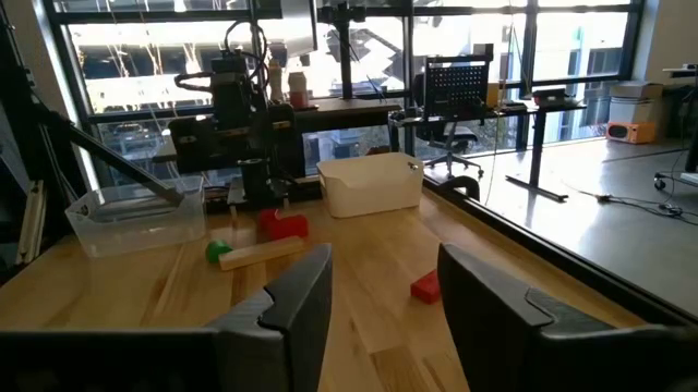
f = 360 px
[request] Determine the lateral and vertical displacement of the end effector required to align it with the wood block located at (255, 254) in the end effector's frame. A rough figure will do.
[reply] Left: 16 centimetres, then down: 21 centimetres.
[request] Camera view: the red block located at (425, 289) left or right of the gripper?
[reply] Right.
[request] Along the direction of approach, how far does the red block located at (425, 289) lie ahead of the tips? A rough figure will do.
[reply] Approximately 25 centimetres.
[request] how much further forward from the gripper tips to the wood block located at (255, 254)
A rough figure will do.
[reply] Approximately 36 centimetres.
